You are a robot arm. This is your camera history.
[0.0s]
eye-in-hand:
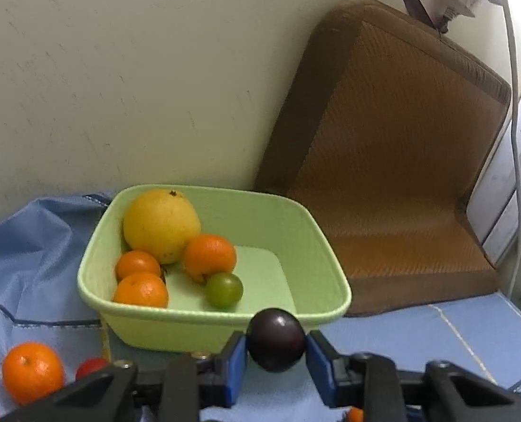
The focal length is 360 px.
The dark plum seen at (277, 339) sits 13.4 centimetres from the camera.
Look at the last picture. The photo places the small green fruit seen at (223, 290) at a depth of 24.5 centimetres.
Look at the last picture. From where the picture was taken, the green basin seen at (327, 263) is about 25.7 centimetres away.
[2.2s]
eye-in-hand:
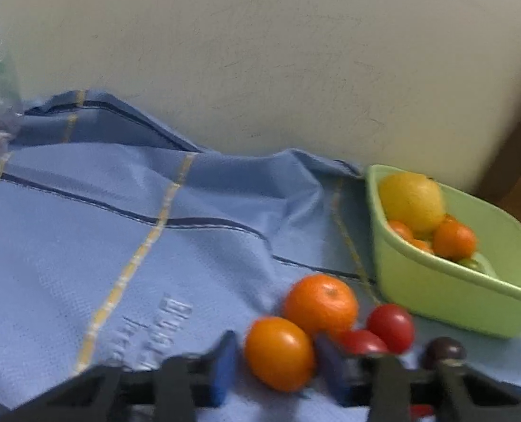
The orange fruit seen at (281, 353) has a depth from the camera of 13.7 centimetres.
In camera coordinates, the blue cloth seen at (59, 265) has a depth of 17.4 centimetres.
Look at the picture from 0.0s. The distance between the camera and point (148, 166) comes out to 31.0 centimetres.
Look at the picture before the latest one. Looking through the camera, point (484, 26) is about 34.2 centimetres away.
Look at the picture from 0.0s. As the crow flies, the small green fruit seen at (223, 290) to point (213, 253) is 3.0 centimetres.
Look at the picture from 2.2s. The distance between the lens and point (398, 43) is 26.2 centimetres.
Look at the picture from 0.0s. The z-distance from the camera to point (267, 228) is 33.6 centimetres.
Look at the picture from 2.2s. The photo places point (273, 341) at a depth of 13.9 centimetres.
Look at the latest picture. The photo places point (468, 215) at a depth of 31.7 centimetres.
